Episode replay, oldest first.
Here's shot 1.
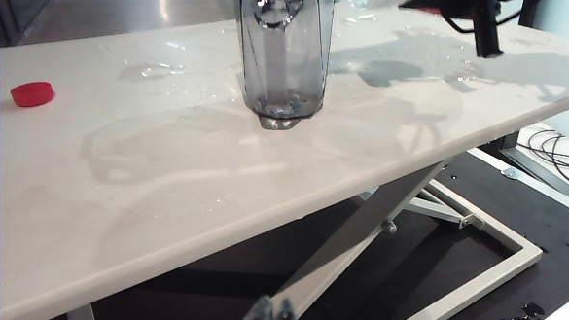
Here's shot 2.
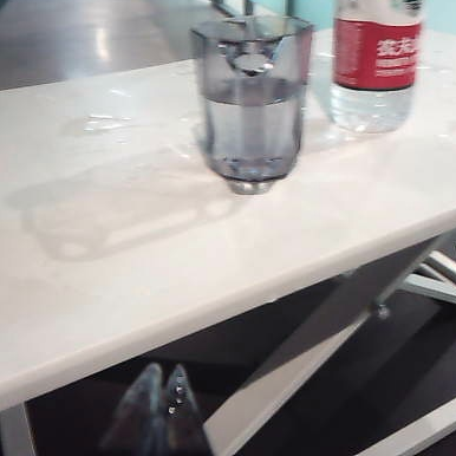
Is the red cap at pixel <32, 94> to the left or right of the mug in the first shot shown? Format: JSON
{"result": "left"}
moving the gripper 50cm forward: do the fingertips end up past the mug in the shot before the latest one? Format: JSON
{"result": true}
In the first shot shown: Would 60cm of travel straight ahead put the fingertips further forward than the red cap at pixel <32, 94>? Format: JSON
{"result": true}
